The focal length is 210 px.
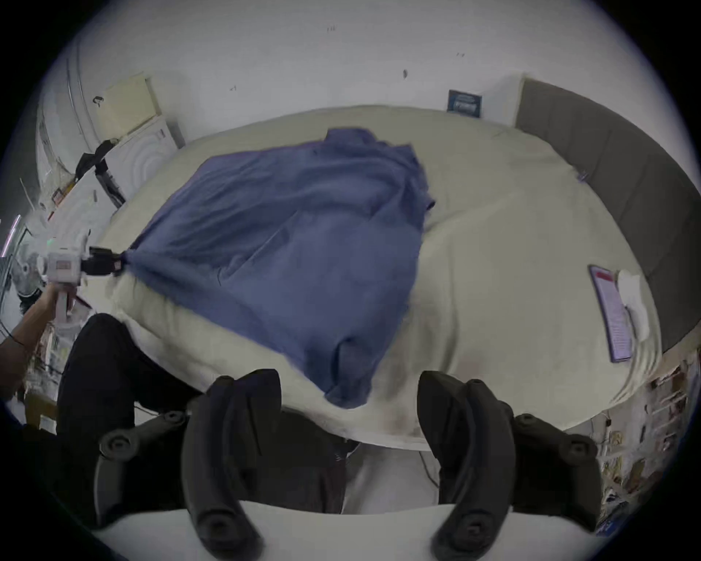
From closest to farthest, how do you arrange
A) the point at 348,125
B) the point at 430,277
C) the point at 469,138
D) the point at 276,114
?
the point at 430,277 → the point at 469,138 → the point at 348,125 → the point at 276,114

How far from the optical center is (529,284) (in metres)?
0.18

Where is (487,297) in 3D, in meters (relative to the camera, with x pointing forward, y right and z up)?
(0.185, 0.141, -0.017)

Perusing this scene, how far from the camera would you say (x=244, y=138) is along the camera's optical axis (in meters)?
0.57

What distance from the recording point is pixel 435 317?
0.18m

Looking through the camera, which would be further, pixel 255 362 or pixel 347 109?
pixel 347 109

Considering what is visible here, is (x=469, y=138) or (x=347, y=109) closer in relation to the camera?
(x=469, y=138)

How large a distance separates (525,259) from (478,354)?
0.14 metres

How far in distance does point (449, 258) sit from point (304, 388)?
199 millimetres

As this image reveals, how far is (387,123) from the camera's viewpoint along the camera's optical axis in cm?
47.2

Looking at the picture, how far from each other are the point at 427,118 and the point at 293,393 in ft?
2.50

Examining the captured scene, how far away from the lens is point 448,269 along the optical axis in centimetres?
20.5

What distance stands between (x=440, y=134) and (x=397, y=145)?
15.0cm

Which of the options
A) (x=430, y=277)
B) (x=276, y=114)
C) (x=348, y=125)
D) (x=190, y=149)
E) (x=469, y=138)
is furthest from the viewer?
(x=276, y=114)

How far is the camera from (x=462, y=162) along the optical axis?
31.0 cm

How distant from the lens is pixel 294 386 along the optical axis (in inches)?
6.57

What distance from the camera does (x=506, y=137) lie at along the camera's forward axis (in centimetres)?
38.9

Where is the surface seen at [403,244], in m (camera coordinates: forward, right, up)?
(0.223, 0.059, 0.041)

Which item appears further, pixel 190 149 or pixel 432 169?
pixel 190 149

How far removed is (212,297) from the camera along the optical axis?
0.21 metres

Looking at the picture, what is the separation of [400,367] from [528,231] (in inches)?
10.24

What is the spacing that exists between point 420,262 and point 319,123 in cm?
61.1

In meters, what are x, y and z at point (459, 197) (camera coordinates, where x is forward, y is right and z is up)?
(0.260, 0.159, 0.121)
